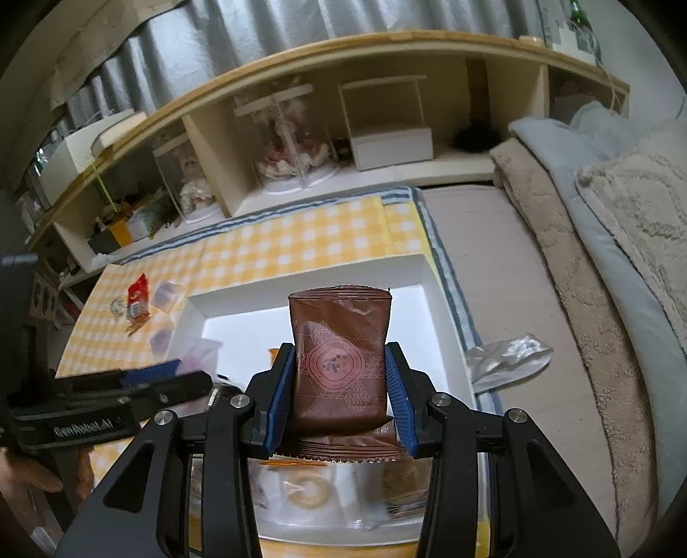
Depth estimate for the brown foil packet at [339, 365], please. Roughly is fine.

0.10 m.

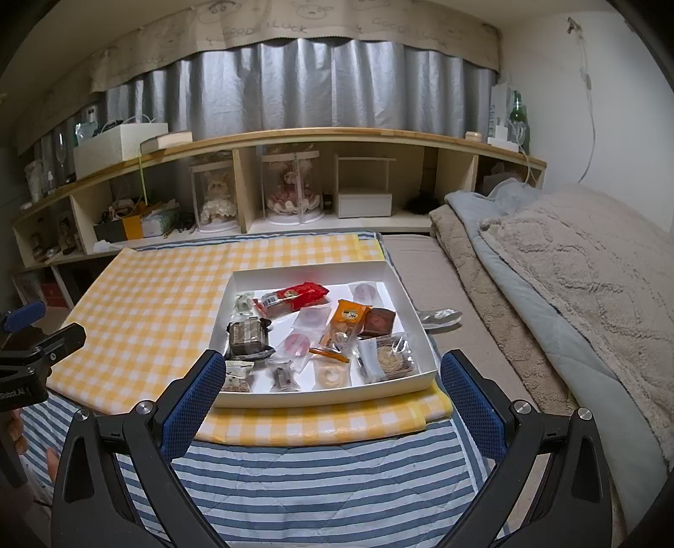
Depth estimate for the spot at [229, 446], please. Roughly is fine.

0.25 m.

